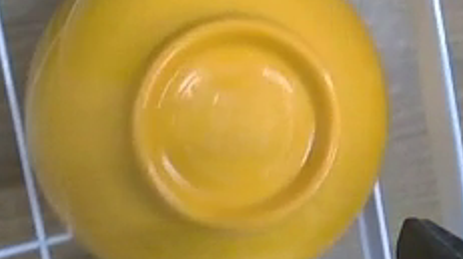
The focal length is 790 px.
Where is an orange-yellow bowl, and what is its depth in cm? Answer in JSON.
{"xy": [207, 91], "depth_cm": 18.9}
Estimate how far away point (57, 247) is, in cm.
28.7
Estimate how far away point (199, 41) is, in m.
0.187
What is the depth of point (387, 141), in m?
0.321
